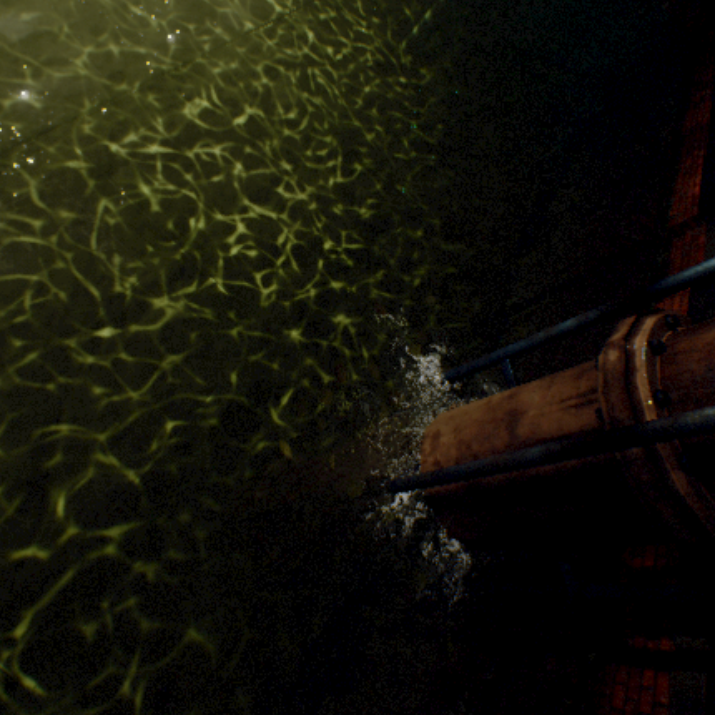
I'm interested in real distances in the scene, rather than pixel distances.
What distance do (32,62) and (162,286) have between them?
3885 mm

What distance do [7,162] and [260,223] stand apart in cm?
393

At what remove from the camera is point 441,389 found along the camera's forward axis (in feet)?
29.6

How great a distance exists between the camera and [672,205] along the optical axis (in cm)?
834

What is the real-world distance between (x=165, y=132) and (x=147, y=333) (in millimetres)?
3688

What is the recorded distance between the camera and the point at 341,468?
4.83m

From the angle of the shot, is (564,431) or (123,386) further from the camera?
(123,386)

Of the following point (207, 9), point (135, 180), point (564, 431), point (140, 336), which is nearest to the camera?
point (564, 431)

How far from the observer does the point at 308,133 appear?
1043cm

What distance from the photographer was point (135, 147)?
8046mm

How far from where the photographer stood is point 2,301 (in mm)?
6356

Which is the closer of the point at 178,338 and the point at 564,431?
the point at 564,431

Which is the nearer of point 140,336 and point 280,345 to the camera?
point 140,336

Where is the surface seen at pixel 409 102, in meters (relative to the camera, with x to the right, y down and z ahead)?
(1.28, -6.48, 13.02)

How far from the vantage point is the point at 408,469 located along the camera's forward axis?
4.04m

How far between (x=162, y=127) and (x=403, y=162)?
5596mm

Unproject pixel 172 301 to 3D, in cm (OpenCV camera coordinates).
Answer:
(-277, -84, 760)

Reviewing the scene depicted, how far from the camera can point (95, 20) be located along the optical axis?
7865 millimetres

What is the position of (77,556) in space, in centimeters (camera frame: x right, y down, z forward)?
(-318, 221, 598)

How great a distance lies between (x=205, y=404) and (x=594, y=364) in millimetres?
5621

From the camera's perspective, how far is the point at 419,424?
4264mm

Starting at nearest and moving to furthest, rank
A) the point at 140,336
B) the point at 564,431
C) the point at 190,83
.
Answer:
the point at 564,431
the point at 140,336
the point at 190,83

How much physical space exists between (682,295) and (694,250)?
130 cm
